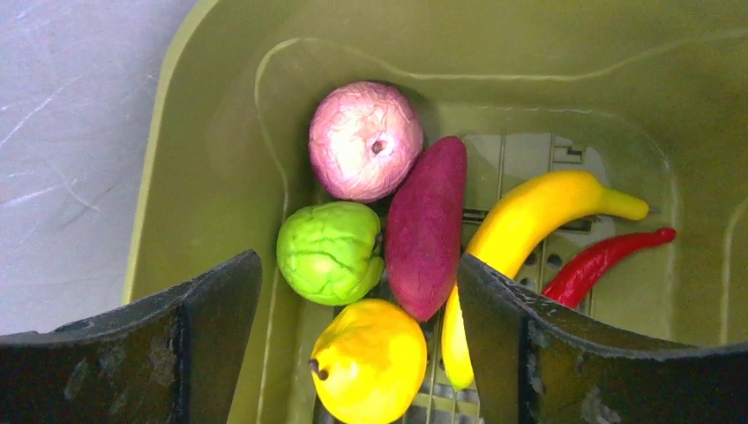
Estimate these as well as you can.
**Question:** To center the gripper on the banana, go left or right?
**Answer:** right

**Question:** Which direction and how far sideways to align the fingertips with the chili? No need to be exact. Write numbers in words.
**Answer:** twelve centimetres right

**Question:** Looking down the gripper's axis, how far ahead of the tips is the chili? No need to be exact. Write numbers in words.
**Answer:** three centimetres

